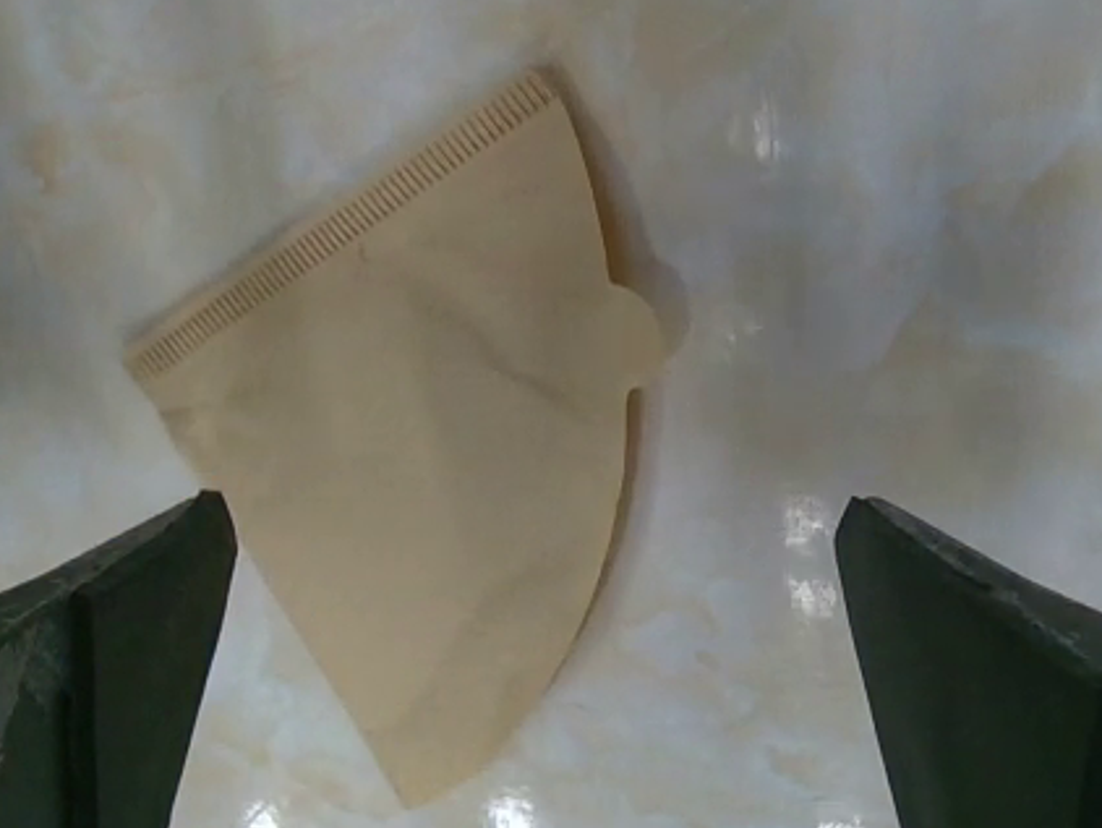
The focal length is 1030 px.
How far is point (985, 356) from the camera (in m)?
0.162
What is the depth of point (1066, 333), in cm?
15.7
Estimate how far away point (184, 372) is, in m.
0.218
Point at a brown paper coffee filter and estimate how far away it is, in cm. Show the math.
Position in the image: (400, 385)
Edges: (332, 214), (584, 614)
Size in pixels = √((584 - 332)² + (614 - 214)²) = 473 px
True size ≈ 9.1 cm
Depth = focal length × true size / size in pixels = 1030 × 9.1 / 473 = 19.8 cm
